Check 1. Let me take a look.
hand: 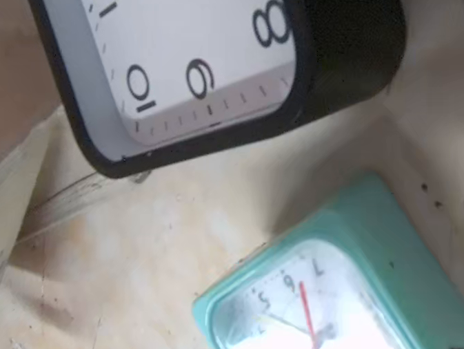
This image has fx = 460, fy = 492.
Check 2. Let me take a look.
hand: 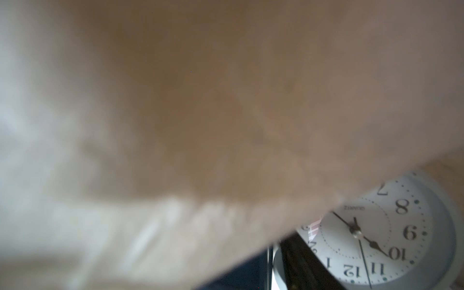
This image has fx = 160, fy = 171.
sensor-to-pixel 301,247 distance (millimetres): 76
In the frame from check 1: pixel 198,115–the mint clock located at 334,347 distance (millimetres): 67
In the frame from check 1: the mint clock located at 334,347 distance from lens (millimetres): 113
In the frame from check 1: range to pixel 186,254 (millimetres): 207
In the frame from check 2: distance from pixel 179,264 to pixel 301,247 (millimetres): 58
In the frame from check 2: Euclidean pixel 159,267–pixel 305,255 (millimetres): 62
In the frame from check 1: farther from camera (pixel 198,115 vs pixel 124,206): pixel 124,206
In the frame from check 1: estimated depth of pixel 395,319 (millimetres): 102
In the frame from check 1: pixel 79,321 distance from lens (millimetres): 301
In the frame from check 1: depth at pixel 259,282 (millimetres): 121
